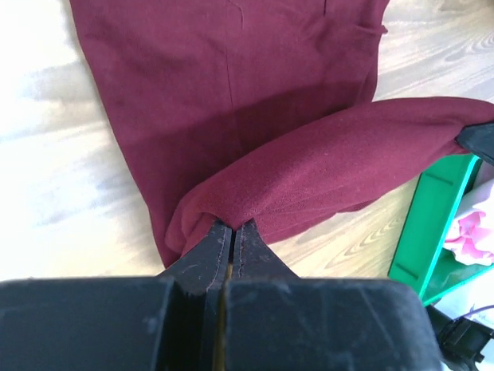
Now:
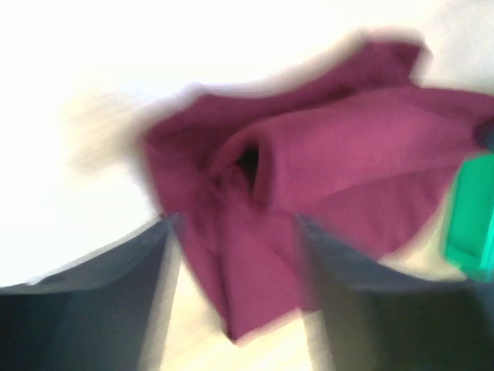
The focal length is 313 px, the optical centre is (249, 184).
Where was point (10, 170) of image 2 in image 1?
[16, 161]
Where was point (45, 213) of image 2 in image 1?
[43, 204]
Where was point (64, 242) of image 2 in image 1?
[57, 232]
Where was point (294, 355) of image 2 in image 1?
hidden
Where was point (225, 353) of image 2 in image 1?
hidden
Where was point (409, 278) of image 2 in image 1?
on the gripper
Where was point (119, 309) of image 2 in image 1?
on the gripper
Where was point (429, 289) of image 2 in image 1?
on the gripper
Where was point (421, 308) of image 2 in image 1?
on the gripper
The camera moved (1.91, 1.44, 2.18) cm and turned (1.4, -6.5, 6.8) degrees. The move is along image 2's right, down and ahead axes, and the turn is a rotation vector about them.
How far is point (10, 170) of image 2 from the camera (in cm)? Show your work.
Match in image 1: (16, 161)
Lens distortion: small
Corrected for the turn = (16, 161) rotated by (-1.4, 6.5, -6.8) degrees = (67, 194)
Disparity in x = 67 − 10 = 57 px
Pixels from centre = 67 − 249 = -182 px
Depth = (focal length × move right − pixels from centre × move ahead) ÷ disparity = (313 × 1.91 − (-182) × 2.18) ÷ 57 = (597.83 − (-396.76)) ÷ 57 = 994.59 ÷ 57 = 17.4 cm
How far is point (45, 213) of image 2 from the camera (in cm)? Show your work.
Match in image 1: (43, 204)
Lens distortion: small
Corrected for the turn = (43, 204) rotated by (-1.4, 6.5, -6.8) degrees = (94, 231)
Disparity in x = 94 − 45 = 49 px
Pixels from centre = 94 − 249 = -155 px
Depth = (focal length × move right − pixels from centre × move ahead) ÷ disparity = (313 × 1.91 − (-155) × 2.18) ÷ 49 = (597.83 − (-337.9)) ÷ 49 = 935.73 ÷ 49 = 19.1 cm
